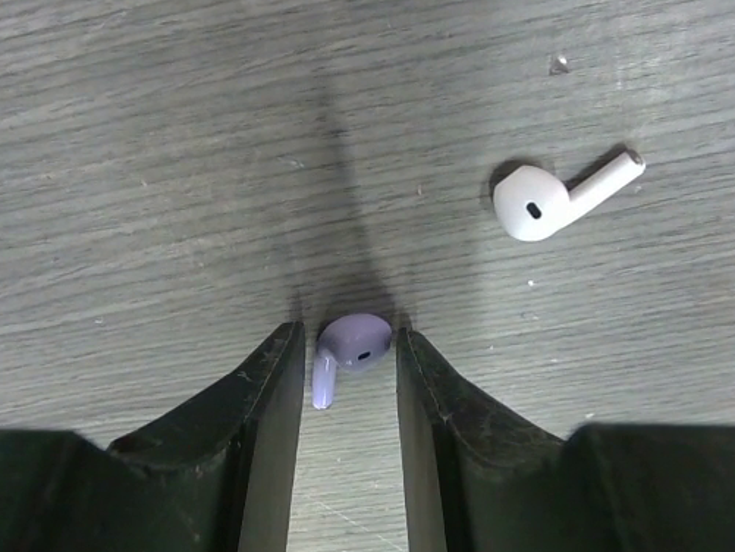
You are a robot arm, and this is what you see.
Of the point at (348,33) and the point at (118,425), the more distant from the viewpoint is the point at (118,425).
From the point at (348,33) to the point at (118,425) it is 12.7 cm.
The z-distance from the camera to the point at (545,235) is 12.8 cm.
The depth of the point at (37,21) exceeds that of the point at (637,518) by 8.2 cm.
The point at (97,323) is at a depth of 15.0 cm.
